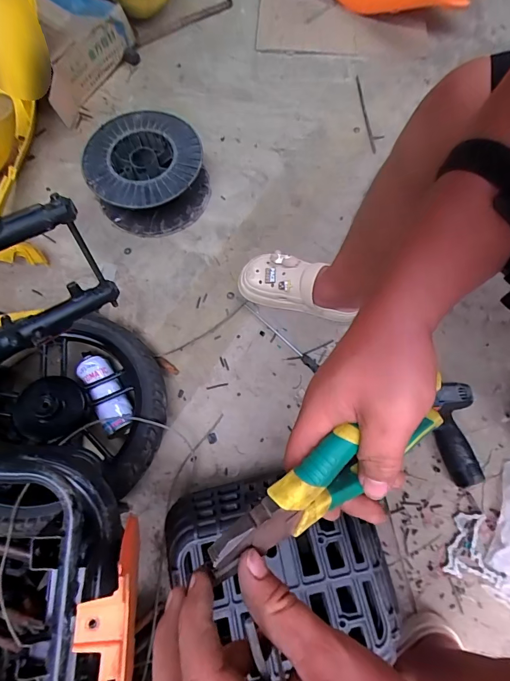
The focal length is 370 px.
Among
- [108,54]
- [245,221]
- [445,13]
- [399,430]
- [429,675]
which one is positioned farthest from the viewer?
[445,13]

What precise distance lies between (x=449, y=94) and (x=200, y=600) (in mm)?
405

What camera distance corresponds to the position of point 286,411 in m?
0.763

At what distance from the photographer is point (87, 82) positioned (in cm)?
100.7

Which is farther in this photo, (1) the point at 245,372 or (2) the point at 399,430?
(1) the point at 245,372

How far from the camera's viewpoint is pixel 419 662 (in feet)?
1.725

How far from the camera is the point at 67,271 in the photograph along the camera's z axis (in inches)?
34.38

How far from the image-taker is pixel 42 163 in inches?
38.23

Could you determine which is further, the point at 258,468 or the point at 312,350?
the point at 312,350

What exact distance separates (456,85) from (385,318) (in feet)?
0.779

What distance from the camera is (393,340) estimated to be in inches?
8.13

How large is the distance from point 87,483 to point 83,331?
0.353 meters

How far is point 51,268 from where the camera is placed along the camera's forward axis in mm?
868

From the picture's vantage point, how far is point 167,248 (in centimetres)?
89.0

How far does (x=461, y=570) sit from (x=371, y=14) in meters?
1.703

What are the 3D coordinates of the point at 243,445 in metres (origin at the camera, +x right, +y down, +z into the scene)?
(-0.024, 0.211, 0.741)

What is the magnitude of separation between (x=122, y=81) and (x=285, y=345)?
925 mm

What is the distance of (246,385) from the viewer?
2.559 feet

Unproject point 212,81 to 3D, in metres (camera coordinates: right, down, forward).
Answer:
(-0.129, -0.780, 1.107)

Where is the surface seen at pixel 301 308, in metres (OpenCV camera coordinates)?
(0.104, -0.071, 0.825)

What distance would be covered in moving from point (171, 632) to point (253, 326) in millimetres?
661

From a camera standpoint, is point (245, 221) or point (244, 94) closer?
point (245, 221)

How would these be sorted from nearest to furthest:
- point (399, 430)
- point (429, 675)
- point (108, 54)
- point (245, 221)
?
point (399, 430) → point (429, 675) → point (245, 221) → point (108, 54)
